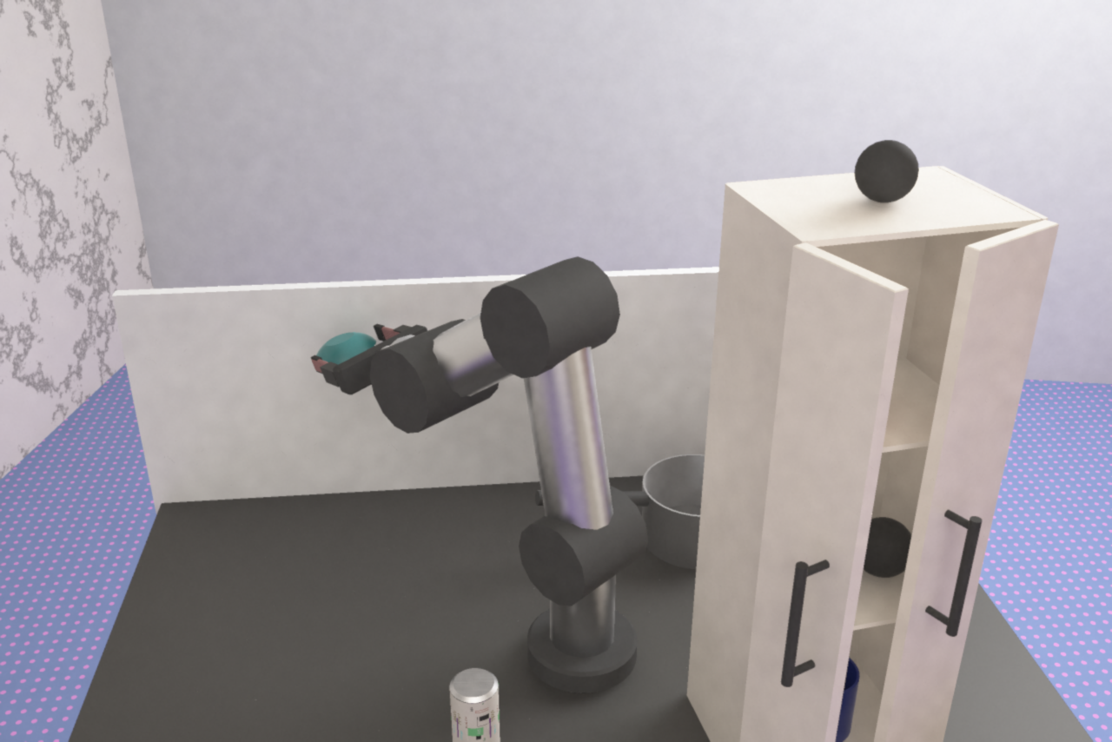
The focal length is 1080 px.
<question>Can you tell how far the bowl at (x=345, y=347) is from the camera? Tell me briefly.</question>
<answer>1.54 m.</answer>
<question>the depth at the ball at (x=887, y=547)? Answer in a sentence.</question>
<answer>I'd estimate 1.16 m.</answer>
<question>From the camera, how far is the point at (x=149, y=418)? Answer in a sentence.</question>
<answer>That's 1.66 m.</answer>
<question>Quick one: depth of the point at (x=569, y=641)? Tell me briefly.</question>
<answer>Roughly 1.35 m.</answer>
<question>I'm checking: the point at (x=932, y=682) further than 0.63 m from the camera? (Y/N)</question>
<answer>Y</answer>
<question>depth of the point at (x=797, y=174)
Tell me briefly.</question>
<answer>Looks like 3.64 m.</answer>
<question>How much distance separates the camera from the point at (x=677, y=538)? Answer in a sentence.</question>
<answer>The camera is 1.56 m from the point at (x=677, y=538).</answer>
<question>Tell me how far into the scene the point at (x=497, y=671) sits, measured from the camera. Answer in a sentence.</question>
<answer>It's 1.39 m away.</answer>
